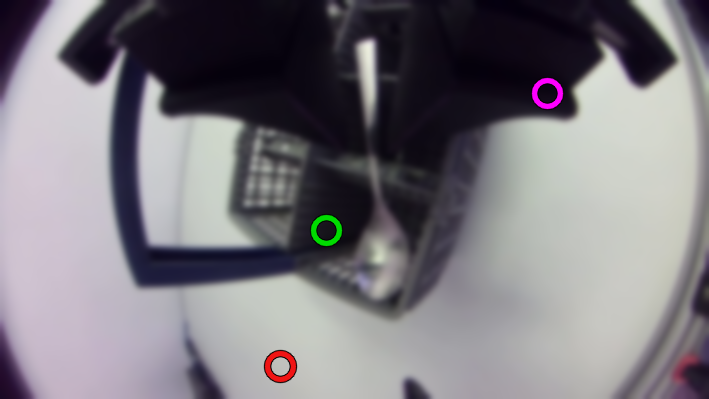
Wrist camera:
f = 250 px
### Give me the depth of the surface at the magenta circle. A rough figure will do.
35 mm.

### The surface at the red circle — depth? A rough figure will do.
I'd estimate 341 mm.

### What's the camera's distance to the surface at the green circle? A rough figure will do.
Around 162 mm.

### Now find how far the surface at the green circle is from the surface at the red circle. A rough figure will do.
Straight line: 320 mm.

